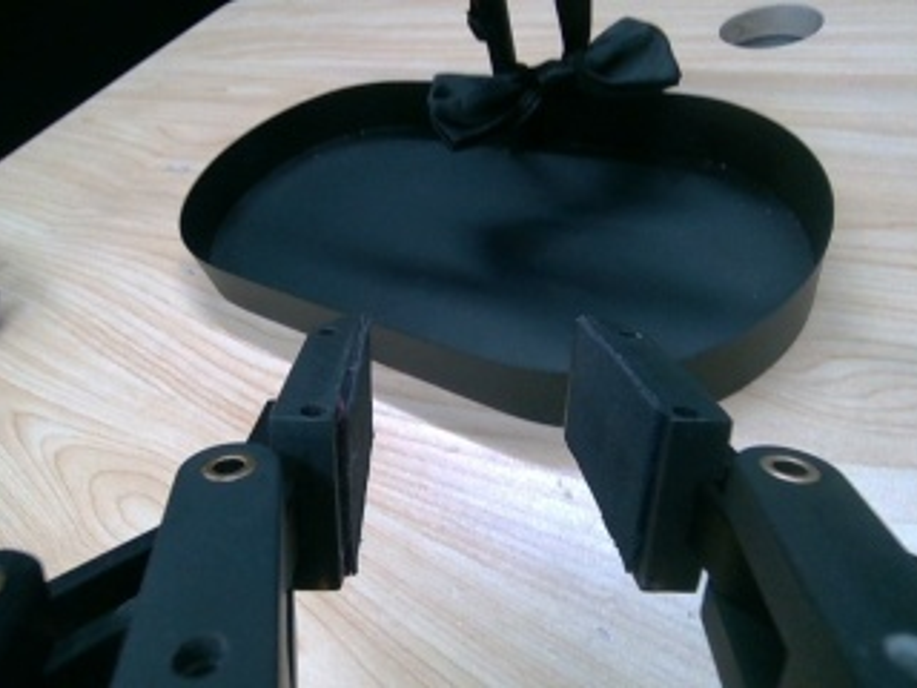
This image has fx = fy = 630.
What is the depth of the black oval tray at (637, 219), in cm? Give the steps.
Actual span ≈ 28.0 cm
Edge pixels: (183, 240), (819, 268)
Apparent span = √((819 - 183)² + (268 - 240)²) = 637 px
Depth = focal length · actual span / apparent span = 630 · 28.0 / 637 = 27.7 cm
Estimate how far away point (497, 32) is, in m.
0.27
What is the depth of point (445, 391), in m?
0.23
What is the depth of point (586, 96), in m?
0.28
